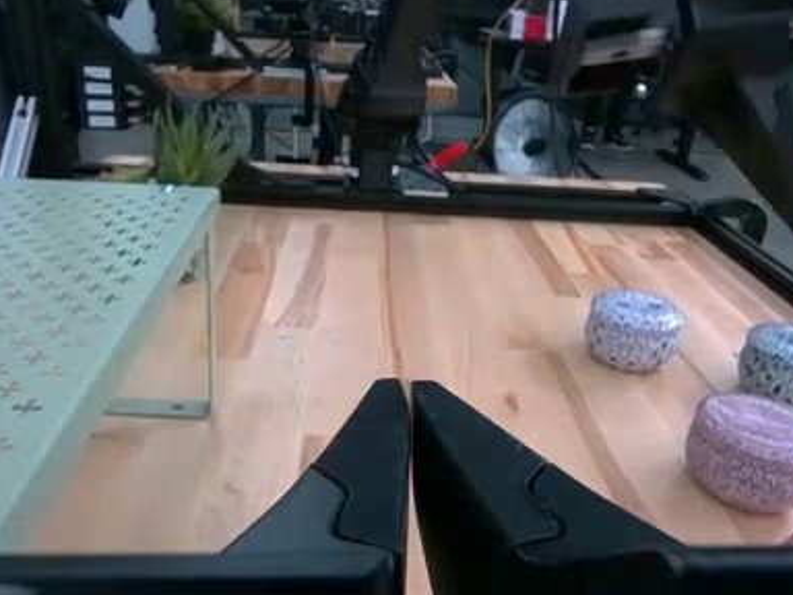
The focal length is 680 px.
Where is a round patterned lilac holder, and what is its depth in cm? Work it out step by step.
Position in the image: (756, 447)
Endpoints: (735, 504), (773, 402)
Span in the image = sqrt((773 - 735)**2 + (504 - 402)**2) = 109 px
Physical span ~ 5.8 cm
Distance = focal length * physical span / span in the image = 680 * 5.8 / 109 = 36.2 cm
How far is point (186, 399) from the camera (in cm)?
40.8
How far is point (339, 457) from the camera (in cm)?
7.7
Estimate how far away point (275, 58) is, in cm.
177.4
